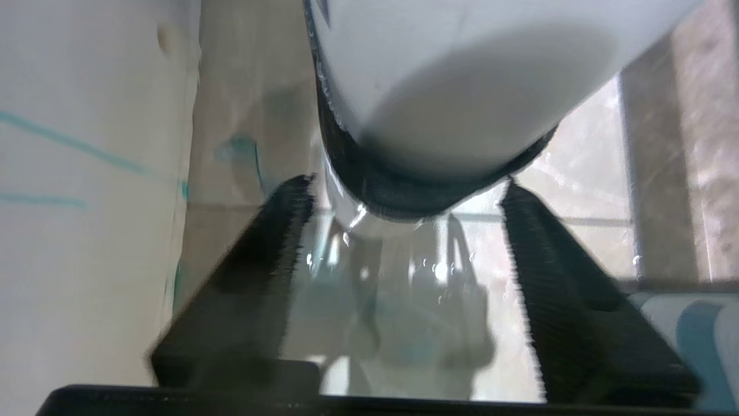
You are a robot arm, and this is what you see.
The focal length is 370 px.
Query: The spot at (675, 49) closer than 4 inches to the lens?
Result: no
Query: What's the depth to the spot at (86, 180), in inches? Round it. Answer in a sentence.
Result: Looking through the camera, the spot at (86, 180) is about 6 inches away.
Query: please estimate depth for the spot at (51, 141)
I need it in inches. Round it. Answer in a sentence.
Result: Looking through the camera, the spot at (51, 141) is about 6 inches away.
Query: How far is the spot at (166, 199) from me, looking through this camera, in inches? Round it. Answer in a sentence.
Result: In camera coordinates, the spot at (166, 199) has a depth of 9 inches.
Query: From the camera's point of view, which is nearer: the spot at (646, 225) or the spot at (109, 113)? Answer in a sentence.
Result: Between the spot at (109, 113) and the spot at (646, 225), the nearer to the camera turns out to be the spot at (109, 113).
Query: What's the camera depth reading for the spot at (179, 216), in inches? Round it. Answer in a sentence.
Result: Along the camera's viewing axis, the spot at (179, 216) is 9 inches out.
